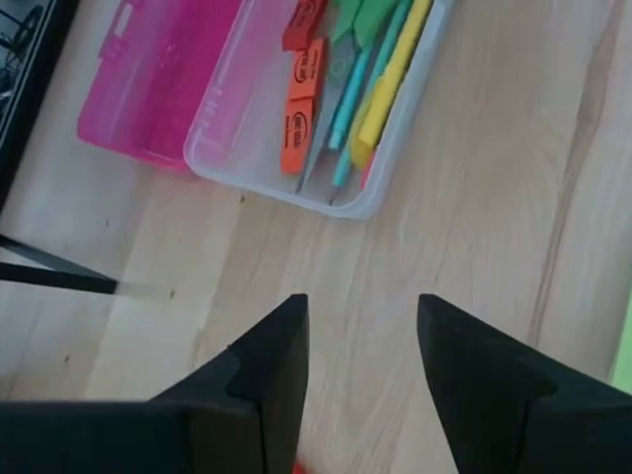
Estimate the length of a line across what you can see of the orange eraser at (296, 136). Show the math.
Real size: about 4.8 cm
Edges: (294, 174), (300, 98)
Apparent size = sqrt((300 - 294)^2 + (174 - 98)^2) = 76 px
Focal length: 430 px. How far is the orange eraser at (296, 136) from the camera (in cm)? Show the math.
Distance = focal length * real size / apparent size = 430 * 4.8 / 76 = 27.2 cm
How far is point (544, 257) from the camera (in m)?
0.198
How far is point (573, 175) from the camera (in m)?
0.201
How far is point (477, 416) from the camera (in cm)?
7.4
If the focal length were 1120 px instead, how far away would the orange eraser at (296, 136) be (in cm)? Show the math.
Distance = focal length * real size / apparent size = 1120 * 4.8 / 76 = 70.7 cm
